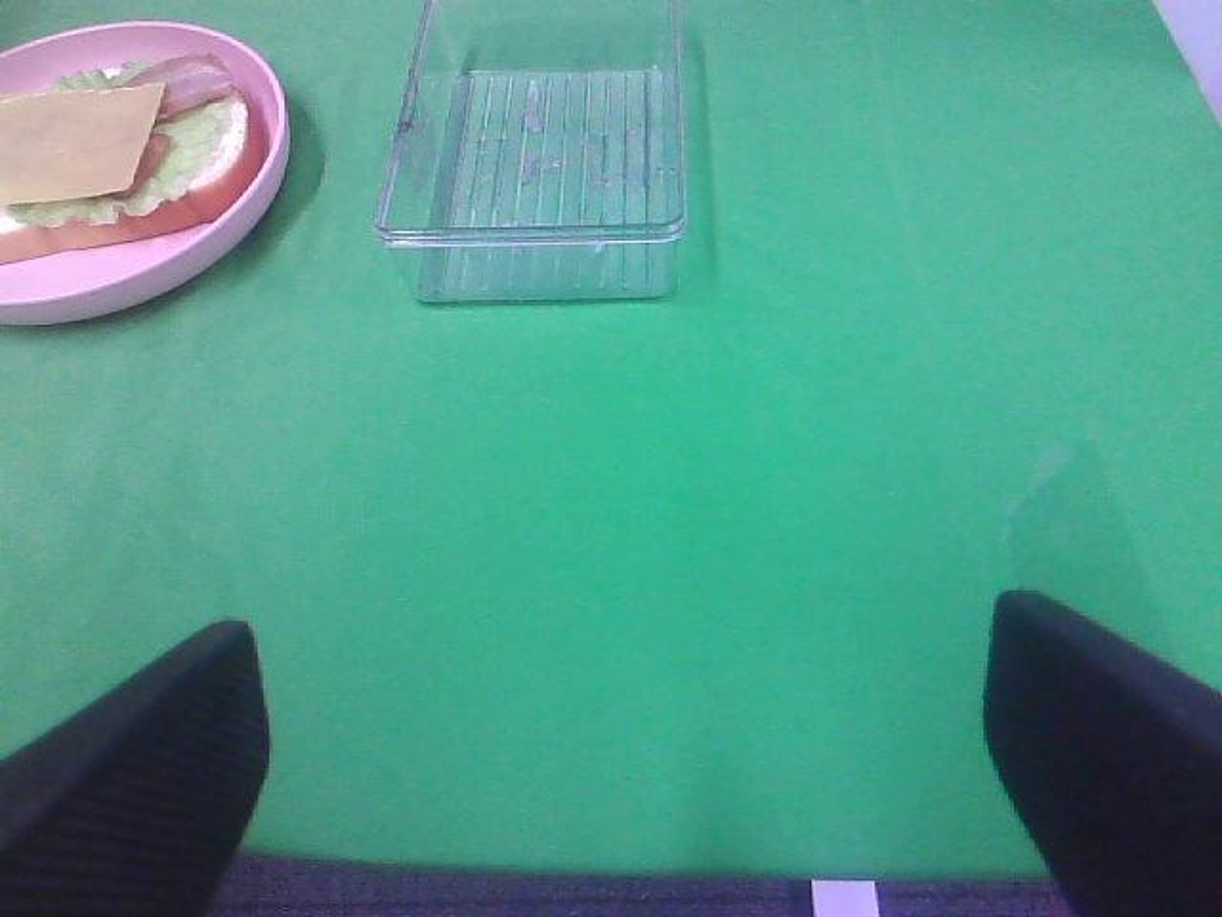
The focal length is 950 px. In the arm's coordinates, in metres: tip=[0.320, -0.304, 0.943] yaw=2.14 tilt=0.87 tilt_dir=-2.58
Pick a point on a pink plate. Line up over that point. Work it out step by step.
Pink plate: pixel (96, 281)
Where the gripper would land: (594, 844)
Offset right in the picture ≈ -0.232 m
Offset up in the picture ≈ 0.248 m
Picture right, in the arm's axes = (cos(yaw), sin(yaw)) = (cos(2.14), sin(2.14)) = (-0.539, 0.842)
Picture up, in the arm's axes = (-sin(yaw), cos(yaw)) = (-0.842, -0.539)
Move = offset right × picture right + offset up × picture up = -0.232 × (-0.539, 0.842) + 0.248 × (-0.842, -0.539) = (-0.084, -0.329) m
New position = tip + move = (0.320, -0.304) + (-0.084, -0.329) = (0.236, -0.633) m
Length of the move = √((-0.084)² + (-0.329)²) = 0.340 m
Lined up before the move (within 0.02 m)? 0.340 ≥ 0.02, so no
